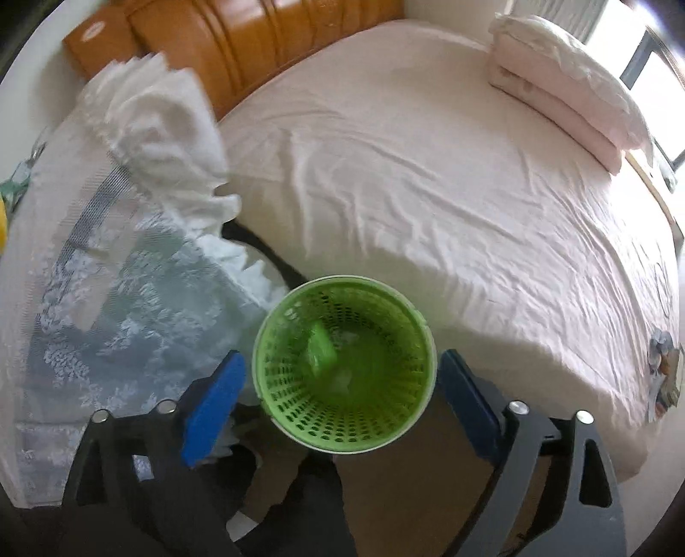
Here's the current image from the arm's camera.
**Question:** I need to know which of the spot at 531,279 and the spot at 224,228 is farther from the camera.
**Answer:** The spot at 224,228.

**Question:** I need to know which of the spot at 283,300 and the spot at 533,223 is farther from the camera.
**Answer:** The spot at 533,223.

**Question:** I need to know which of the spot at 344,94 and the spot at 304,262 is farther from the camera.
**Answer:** The spot at 344,94.

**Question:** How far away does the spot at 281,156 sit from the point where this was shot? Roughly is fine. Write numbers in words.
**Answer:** Five hundred four millimetres.

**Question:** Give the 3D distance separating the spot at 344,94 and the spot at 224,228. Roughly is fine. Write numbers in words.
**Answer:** Four hundred sixty-three millimetres.

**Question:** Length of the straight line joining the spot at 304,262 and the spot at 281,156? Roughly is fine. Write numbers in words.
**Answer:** Two hundred thirty-seven millimetres.

